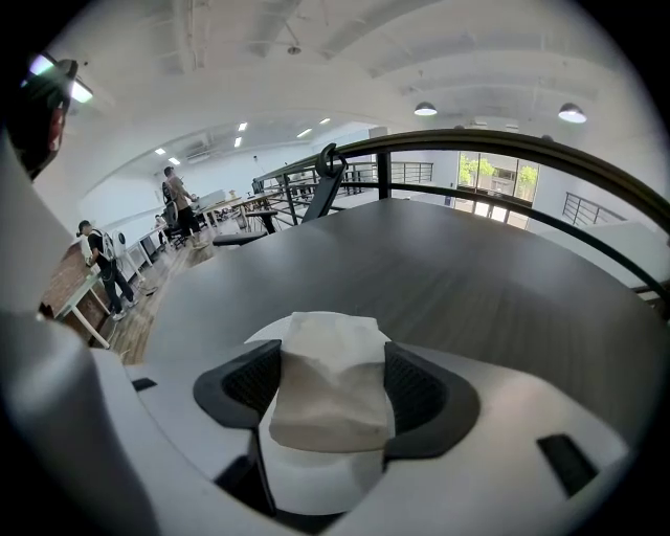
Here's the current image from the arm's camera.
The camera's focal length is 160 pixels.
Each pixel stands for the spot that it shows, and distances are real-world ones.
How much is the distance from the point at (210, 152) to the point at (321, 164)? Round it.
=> Around 851 centimeters.
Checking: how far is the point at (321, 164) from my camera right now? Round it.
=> Around 74 centimeters.
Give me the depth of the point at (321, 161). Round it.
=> About 74 centimeters.
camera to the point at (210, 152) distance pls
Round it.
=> Approximately 518 centimeters.
